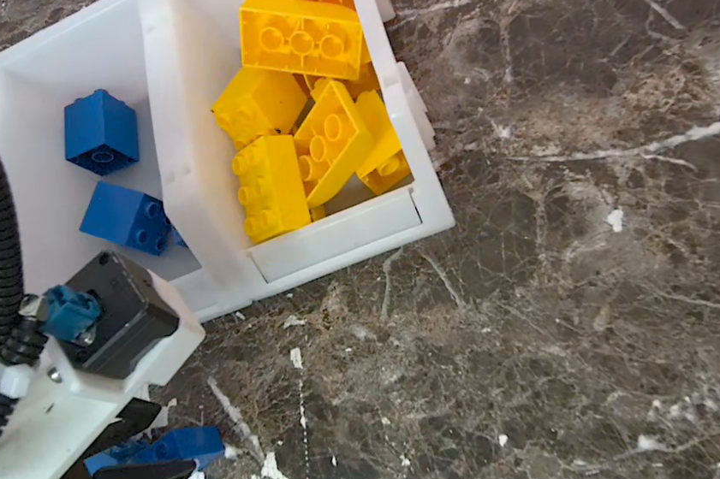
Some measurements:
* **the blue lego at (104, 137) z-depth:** 36.8 cm
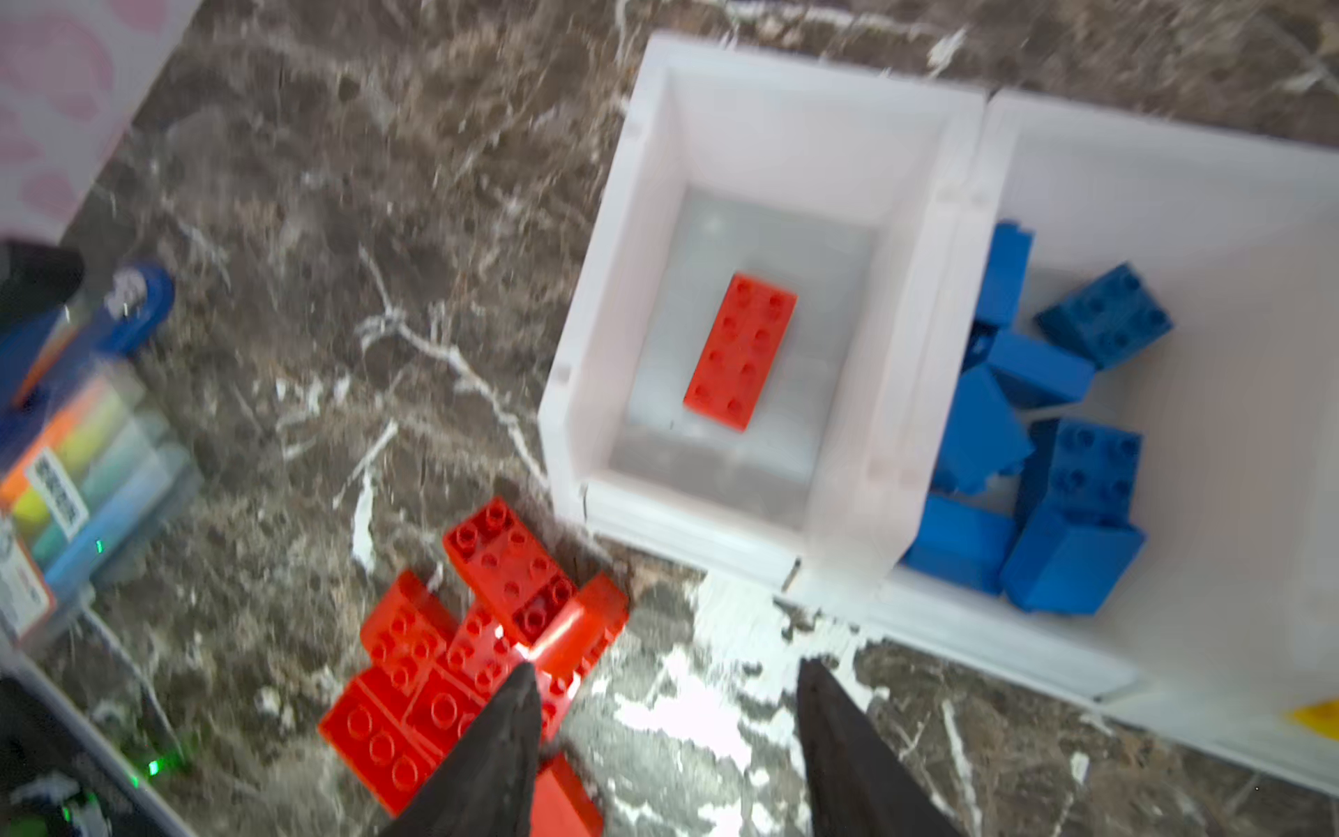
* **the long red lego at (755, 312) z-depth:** 21.8 cm
